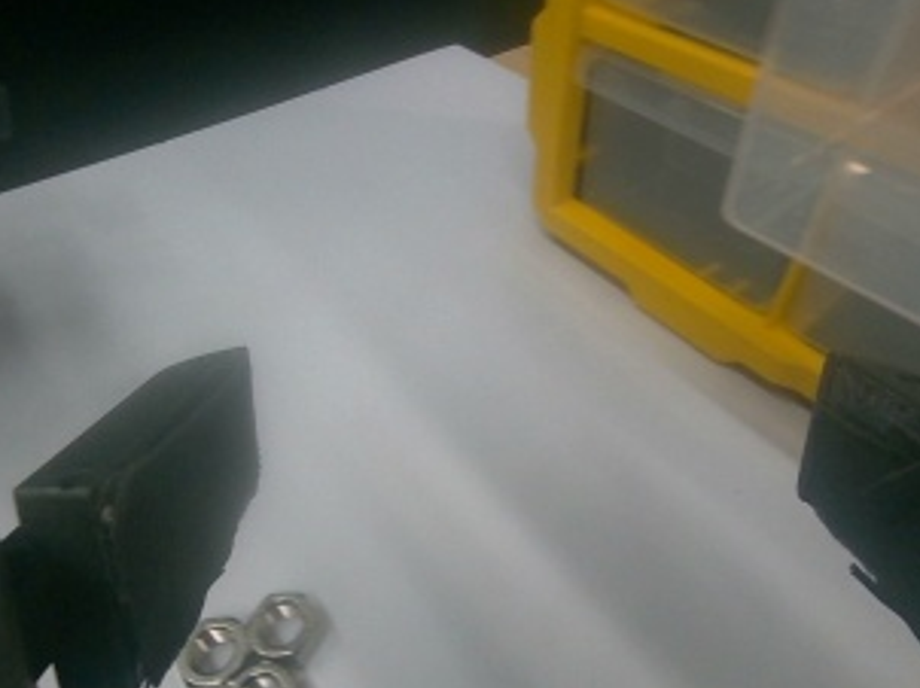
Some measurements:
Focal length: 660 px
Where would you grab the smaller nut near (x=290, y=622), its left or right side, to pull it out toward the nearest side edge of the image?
left
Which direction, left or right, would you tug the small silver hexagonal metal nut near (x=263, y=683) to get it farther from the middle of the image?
left
